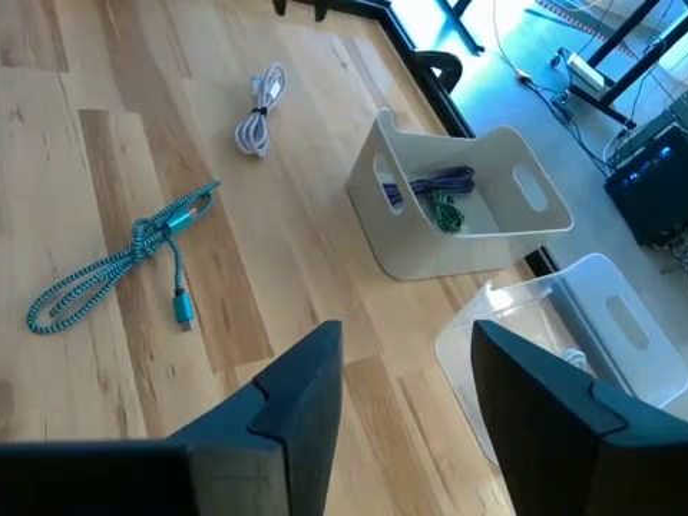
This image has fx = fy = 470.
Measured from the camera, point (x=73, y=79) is 15.1 inches away.
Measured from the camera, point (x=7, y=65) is 14.3 inches away.
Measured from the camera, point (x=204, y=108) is 16.9 inches away.
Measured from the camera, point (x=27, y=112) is 13.7 inches away.
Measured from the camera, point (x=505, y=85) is 116.2 inches away.
